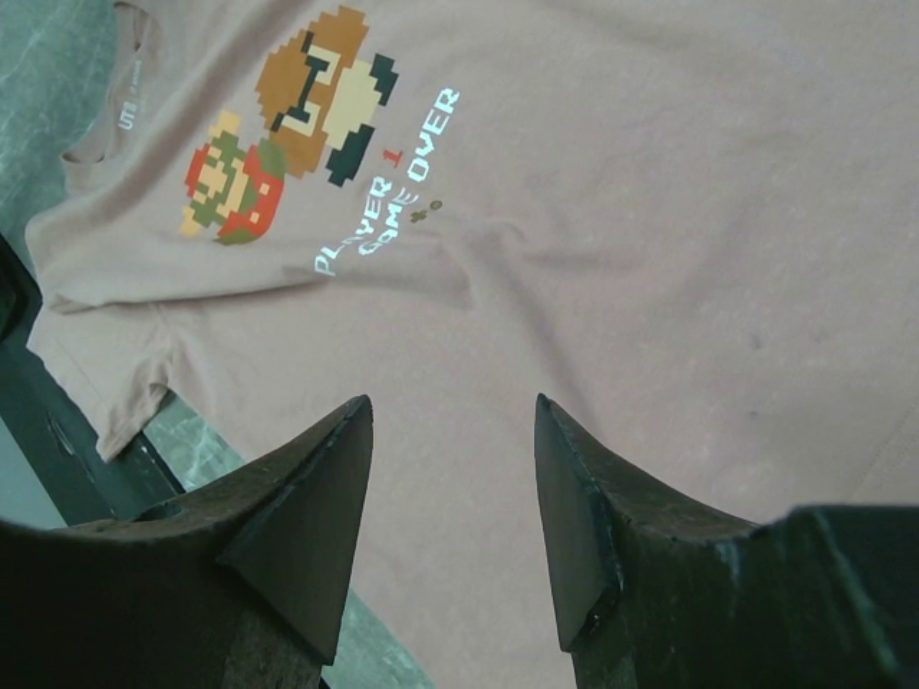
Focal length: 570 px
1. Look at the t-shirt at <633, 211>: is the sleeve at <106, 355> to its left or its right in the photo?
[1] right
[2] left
2
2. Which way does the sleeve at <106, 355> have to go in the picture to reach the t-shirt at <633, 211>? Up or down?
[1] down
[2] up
2
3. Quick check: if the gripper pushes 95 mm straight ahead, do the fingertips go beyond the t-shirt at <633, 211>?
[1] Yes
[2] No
2
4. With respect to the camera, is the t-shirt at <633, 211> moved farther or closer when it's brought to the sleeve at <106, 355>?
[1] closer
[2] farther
2
